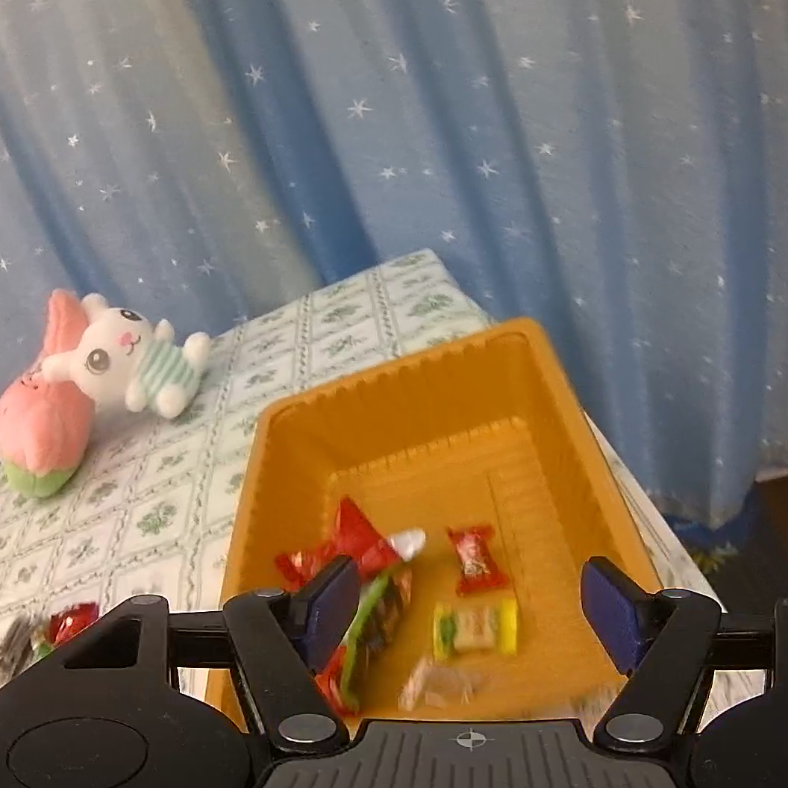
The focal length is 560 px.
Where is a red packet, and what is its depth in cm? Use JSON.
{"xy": [481, 571], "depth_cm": 30.3}
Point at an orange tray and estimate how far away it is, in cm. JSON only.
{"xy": [469, 430], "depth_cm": 41.1}
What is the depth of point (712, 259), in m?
0.719
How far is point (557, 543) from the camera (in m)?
0.317
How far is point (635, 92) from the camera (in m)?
0.604
